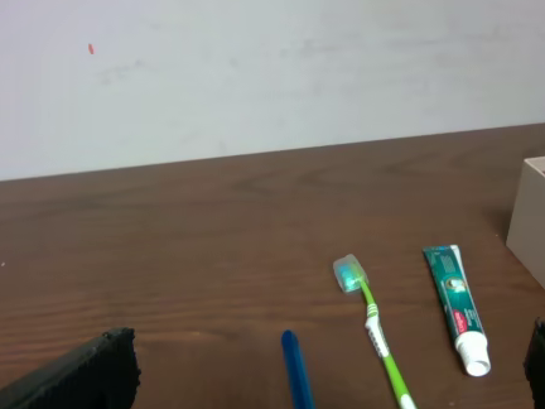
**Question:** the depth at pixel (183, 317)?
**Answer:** 35.5 cm

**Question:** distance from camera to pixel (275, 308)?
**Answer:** 34.8 cm

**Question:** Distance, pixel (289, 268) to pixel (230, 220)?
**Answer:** 11.7 cm

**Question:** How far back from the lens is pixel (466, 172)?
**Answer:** 50.8 cm

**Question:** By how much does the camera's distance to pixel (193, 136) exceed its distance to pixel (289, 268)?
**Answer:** 23.3 cm

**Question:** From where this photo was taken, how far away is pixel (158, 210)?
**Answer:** 52.0 cm

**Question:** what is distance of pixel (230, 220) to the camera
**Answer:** 47.9 cm

